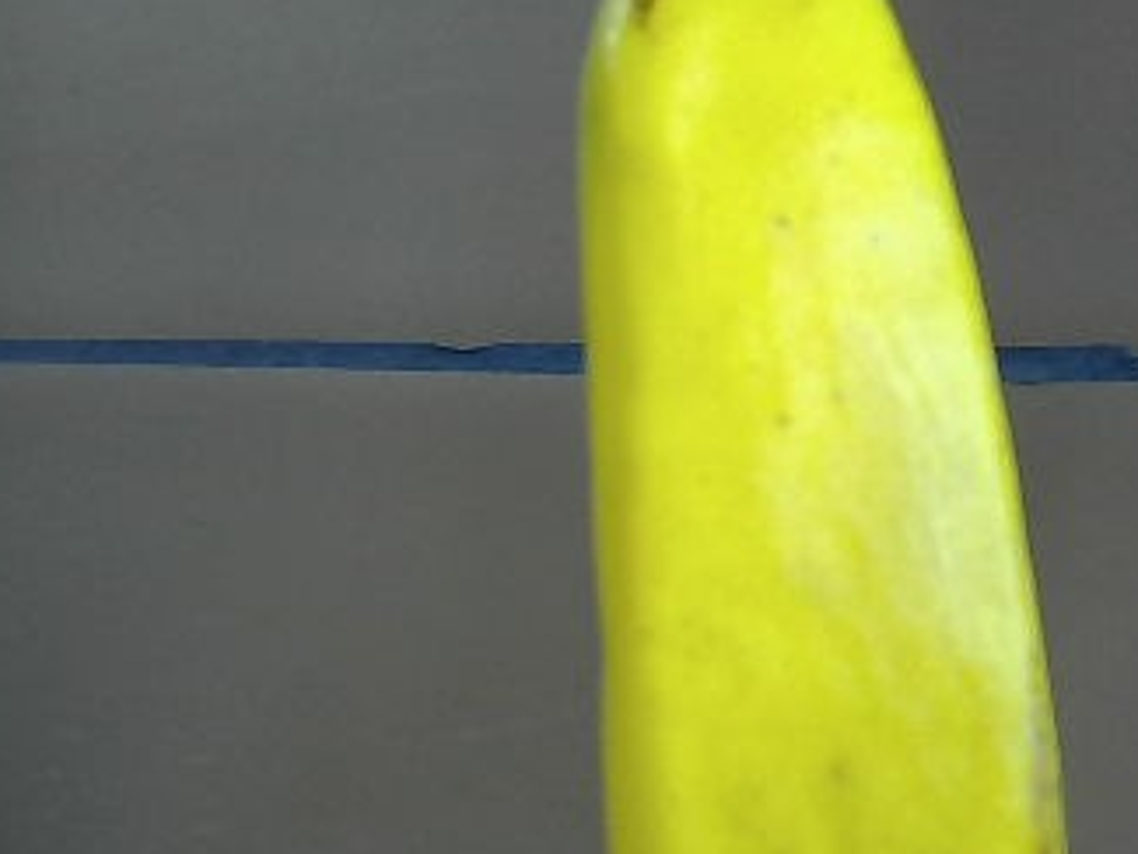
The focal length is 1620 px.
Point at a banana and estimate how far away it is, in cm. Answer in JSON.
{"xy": [835, 817], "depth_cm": 11.4}
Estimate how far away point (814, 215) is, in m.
0.12
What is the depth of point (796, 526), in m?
0.12
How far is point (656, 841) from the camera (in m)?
0.12
